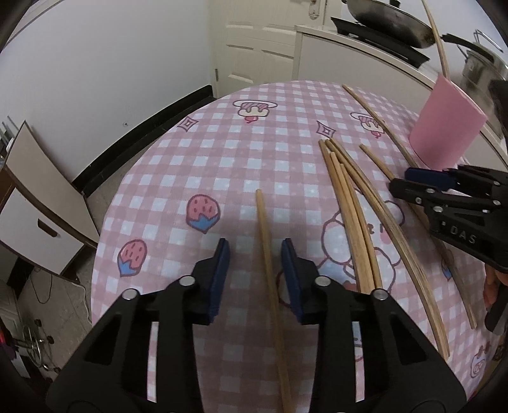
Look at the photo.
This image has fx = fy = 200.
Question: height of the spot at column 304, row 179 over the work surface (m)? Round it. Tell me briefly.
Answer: It's 0.00 m up.

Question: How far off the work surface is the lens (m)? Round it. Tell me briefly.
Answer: It's 0.13 m up.

